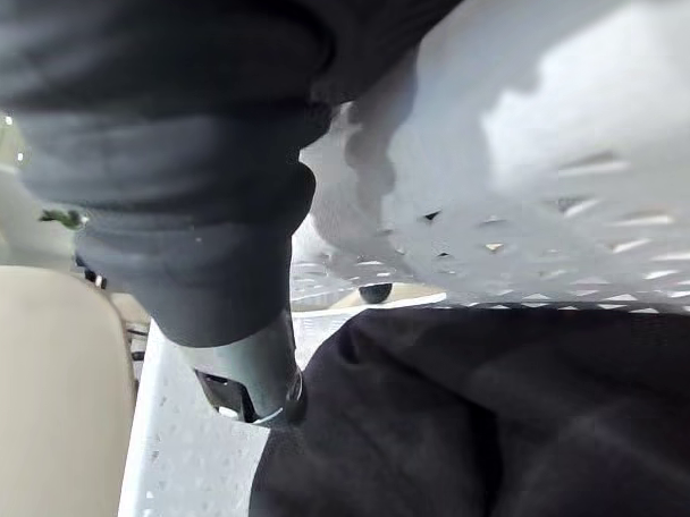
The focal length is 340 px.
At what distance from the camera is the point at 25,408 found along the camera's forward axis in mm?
276

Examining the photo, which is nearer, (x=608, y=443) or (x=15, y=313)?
(x=608, y=443)

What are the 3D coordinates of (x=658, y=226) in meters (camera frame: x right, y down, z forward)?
(0.063, -0.006, 0.070)

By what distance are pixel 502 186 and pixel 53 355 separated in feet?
1.241

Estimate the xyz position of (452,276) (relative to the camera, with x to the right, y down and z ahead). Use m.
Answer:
(0.036, 0.006, 0.116)

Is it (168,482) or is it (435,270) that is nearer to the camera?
(435,270)

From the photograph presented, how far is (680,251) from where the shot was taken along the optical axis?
0.255 ft

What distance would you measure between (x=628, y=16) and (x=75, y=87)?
6.3 cm

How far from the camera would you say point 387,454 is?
13.1 cm

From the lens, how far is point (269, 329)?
7.4 centimetres

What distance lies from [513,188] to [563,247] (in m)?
0.031

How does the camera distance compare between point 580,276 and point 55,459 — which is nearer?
point 580,276

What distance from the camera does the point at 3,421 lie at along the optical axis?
0.889 ft

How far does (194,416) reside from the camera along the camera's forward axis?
20.2 cm

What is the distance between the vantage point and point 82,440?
28.4 cm

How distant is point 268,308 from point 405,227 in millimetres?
44

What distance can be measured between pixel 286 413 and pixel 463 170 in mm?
72

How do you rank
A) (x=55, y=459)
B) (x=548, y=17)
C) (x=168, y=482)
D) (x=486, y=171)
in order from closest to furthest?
(x=548, y=17)
(x=486, y=171)
(x=168, y=482)
(x=55, y=459)

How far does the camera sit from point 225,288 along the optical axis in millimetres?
63

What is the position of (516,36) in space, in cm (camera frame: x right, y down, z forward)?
(2.2, -2.9, 4.5)

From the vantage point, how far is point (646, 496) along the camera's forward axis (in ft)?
0.333

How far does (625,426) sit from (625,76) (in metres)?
0.117

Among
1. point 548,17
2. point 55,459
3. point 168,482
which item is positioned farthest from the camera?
point 55,459
